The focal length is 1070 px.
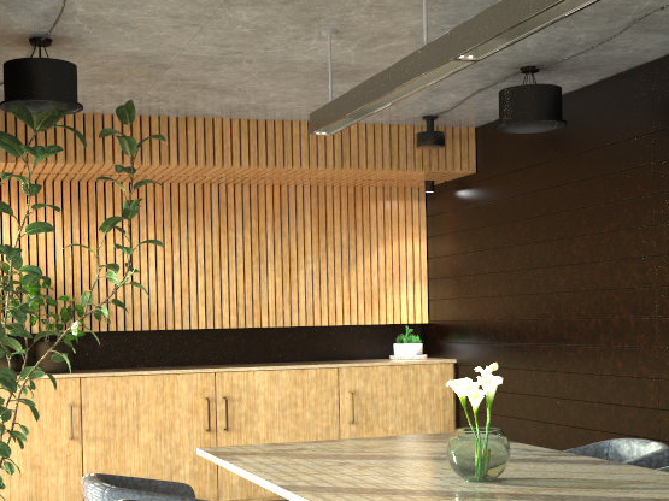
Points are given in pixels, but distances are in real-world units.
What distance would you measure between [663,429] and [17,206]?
6.01 m

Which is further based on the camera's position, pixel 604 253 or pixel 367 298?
pixel 367 298

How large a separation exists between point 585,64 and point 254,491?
4834mm

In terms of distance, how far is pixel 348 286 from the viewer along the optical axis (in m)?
11.0

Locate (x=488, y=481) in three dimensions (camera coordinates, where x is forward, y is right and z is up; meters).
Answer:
(4.90, 0.71, -1.07)

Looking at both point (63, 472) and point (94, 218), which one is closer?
point (63, 472)

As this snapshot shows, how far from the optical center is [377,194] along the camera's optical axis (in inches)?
440

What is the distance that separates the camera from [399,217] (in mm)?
11241

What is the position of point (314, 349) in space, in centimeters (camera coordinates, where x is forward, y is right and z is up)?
(1103, -21, -103)

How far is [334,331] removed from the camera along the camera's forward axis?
438 inches

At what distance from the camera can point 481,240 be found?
10.2 m

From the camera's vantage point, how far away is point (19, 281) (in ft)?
33.0

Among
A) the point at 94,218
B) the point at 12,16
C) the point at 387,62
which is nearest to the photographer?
the point at 12,16

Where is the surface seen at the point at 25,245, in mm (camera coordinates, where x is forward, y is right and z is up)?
(9910, -2880, 51)

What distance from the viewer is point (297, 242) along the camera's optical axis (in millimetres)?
10860

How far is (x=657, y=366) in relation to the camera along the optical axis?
7.70 meters

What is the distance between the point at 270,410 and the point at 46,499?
2.20m

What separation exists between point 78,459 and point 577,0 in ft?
22.0

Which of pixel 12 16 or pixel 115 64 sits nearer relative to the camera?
pixel 12 16

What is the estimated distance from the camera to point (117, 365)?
10319 mm

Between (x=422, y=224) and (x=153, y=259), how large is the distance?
288 cm

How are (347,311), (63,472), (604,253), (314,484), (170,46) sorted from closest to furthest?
1. (314,484)
2. (170,46)
3. (604,253)
4. (63,472)
5. (347,311)

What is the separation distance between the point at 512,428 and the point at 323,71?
3.78m
